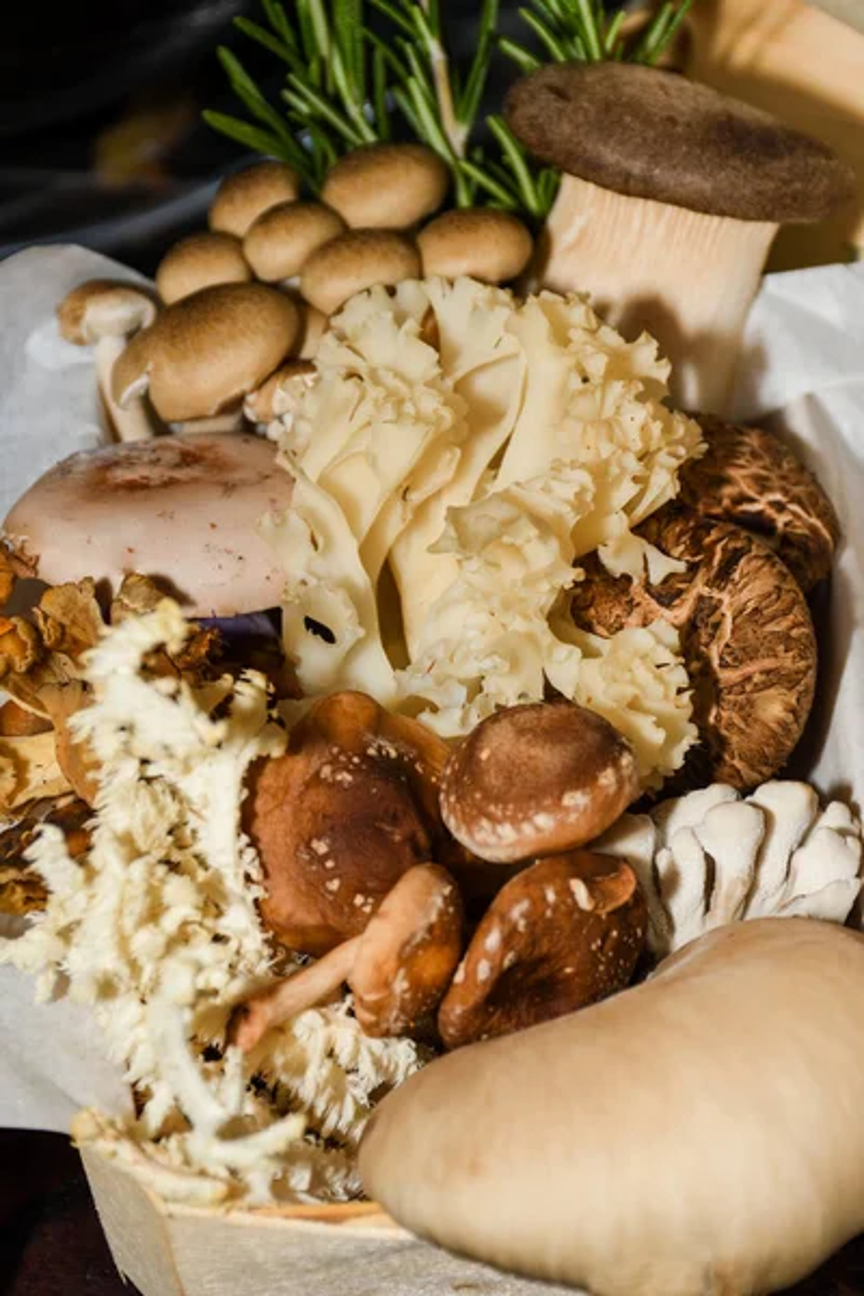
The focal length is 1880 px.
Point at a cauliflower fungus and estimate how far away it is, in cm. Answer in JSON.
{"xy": [482, 508], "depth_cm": 34.9}
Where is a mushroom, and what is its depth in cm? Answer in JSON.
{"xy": [666, 204], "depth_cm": 40.0}
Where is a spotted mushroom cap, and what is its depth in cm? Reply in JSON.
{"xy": [720, 642], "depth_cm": 36.9}
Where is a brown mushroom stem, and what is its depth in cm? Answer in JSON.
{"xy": [659, 277], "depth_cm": 42.3}
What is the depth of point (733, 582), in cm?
36.7
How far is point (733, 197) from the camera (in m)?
0.380
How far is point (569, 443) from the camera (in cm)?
35.5
